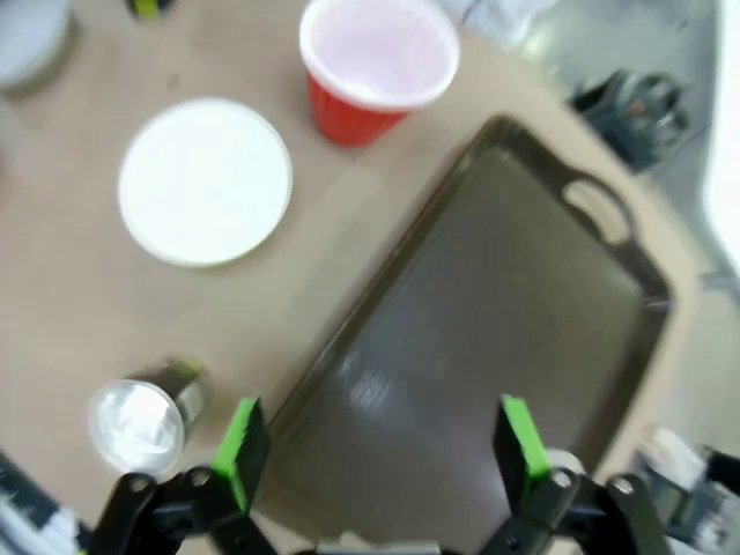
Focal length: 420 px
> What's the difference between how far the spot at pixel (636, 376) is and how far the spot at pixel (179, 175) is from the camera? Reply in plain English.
11.9 cm behind.
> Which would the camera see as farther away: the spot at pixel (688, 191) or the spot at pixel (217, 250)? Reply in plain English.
The spot at pixel (688, 191) is deeper.
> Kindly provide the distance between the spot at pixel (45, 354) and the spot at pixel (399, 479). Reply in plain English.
Roughly 30.6 cm.
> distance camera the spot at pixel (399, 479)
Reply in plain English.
About 31.8 cm from the camera.
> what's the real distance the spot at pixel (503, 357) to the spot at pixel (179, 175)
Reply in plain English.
Roughly 28.8 cm in a straight line.
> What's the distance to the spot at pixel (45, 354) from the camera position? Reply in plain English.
About 25.8 cm.
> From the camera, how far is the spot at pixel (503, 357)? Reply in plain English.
I'd say 34.3 cm.
